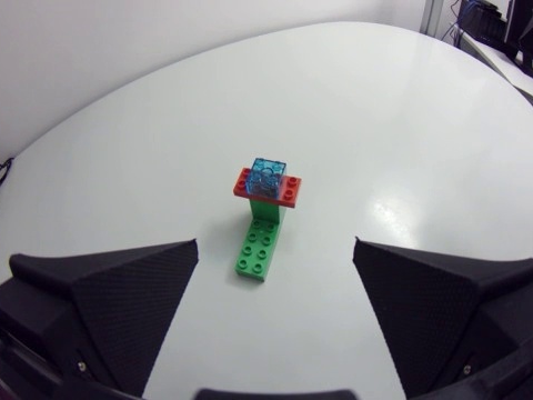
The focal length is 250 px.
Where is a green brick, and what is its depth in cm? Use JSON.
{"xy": [261, 235], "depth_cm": 27.0}
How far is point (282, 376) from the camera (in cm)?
19.3
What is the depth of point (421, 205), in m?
0.303
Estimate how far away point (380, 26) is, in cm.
77.3
